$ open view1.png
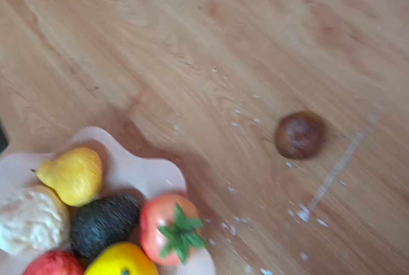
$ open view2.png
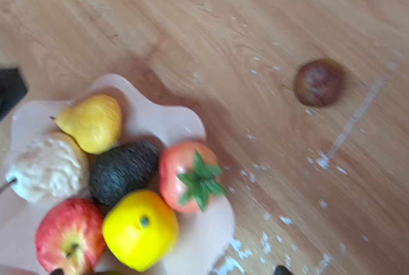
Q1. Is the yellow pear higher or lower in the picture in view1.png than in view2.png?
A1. lower

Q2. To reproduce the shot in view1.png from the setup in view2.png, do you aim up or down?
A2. up

